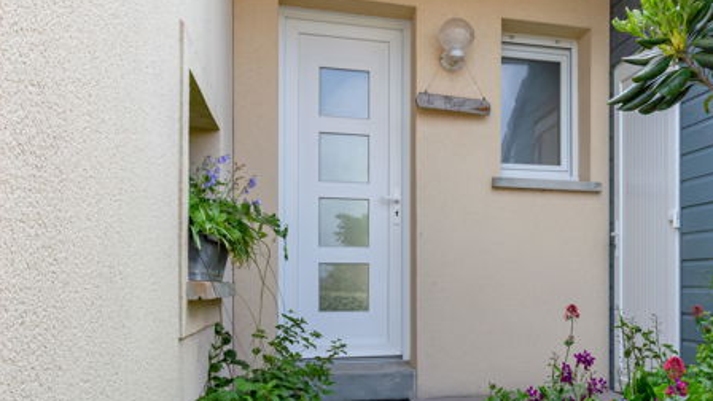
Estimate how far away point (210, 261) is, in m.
1.663
